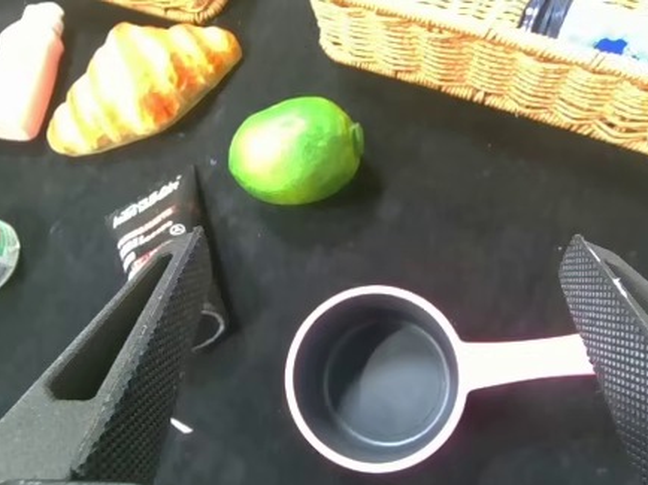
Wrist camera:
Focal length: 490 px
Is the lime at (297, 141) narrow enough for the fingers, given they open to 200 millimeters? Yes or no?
Yes.
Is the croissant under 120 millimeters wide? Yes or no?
Yes.
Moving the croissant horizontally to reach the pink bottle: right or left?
Left.
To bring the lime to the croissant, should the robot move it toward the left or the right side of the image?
Left.
